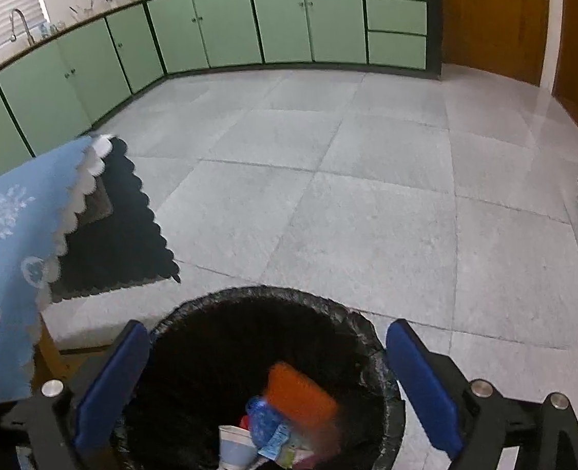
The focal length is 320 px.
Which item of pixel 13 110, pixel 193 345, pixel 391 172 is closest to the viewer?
pixel 193 345

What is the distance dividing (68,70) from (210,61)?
41.70 inches

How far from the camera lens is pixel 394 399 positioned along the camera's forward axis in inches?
11.30

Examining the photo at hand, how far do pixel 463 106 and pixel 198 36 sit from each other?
1.849 metres

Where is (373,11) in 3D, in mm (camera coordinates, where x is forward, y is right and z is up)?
(1451, 515, 1298)

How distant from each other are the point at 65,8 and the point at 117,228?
2.501 m

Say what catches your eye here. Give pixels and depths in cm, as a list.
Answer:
- black-lined bin [375, 351]: 32.7 cm

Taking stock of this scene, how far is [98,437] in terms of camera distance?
58 millimetres

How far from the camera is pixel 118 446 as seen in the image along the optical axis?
267 millimetres

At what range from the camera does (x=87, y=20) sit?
140.2 centimetres

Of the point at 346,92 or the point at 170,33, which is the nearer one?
the point at 346,92

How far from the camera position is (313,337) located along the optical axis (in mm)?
399

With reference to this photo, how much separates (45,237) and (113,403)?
0.269 meters

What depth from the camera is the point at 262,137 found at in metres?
1.298

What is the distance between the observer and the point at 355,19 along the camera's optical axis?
152.9 cm

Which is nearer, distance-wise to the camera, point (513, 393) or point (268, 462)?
point (268, 462)

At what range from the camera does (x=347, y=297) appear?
726 millimetres

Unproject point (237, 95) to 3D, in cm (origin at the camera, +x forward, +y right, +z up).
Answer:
(169.8, -28.9, 81.4)
